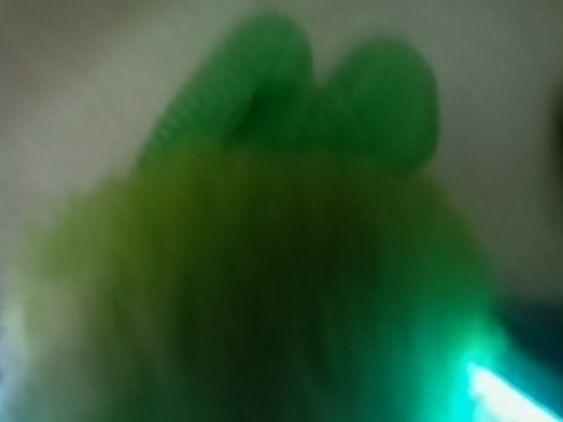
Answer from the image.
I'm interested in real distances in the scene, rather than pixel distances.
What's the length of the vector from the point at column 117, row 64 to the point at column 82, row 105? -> The estimated distance from the point at column 82, row 105 to the point at column 117, row 64 is 0.007 metres.
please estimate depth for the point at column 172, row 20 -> From where the picture was taken, the point at column 172, row 20 is about 0.076 metres away.
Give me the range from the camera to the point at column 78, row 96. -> Along the camera's viewing axis, the point at column 78, row 96 is 0.075 metres out.
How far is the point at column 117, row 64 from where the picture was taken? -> The point at column 117, row 64 appears at a camera distance of 0.075 metres.
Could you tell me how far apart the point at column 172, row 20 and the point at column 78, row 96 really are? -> The segment joining the point at column 172, row 20 and the point at column 78, row 96 has a length of 0.016 metres.
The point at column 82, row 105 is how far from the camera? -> Along the camera's viewing axis, the point at column 82, row 105 is 0.075 metres out.
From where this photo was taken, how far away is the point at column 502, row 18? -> The distance between the camera and the point at column 502, row 18 comes out to 0.078 metres.
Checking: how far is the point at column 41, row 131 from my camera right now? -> The scene depth at the point at column 41, row 131 is 0.075 metres.
